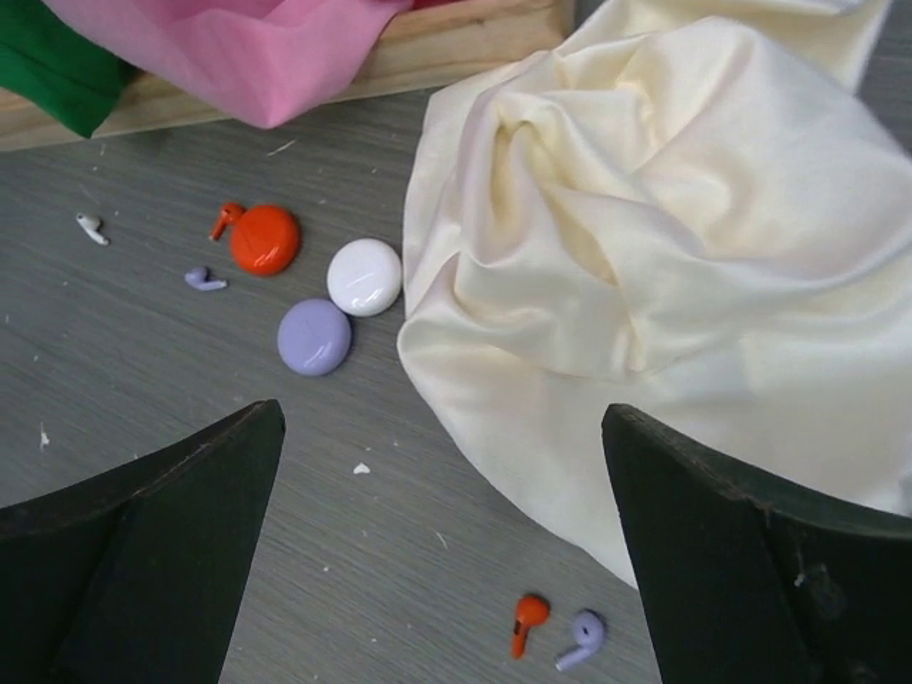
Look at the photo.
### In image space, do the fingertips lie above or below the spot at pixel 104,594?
Above

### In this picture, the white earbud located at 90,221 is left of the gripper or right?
Left

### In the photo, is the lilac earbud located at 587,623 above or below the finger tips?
Below

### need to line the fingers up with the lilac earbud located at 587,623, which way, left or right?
Right

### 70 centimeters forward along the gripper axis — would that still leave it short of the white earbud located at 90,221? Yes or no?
No

